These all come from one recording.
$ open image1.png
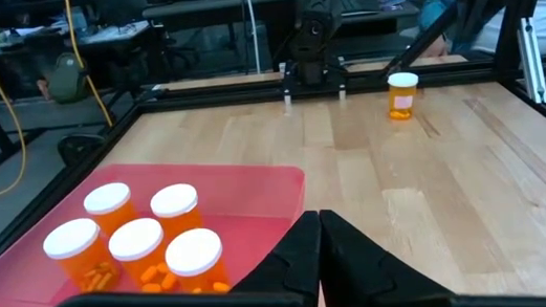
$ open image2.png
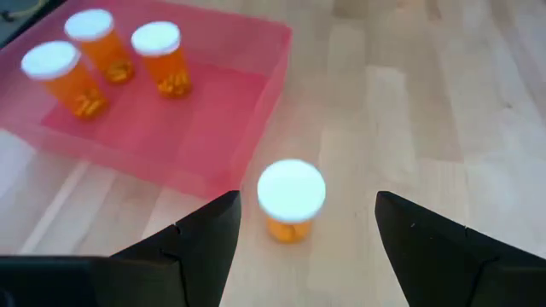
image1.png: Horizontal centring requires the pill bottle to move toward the right.
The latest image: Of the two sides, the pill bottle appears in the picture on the left.
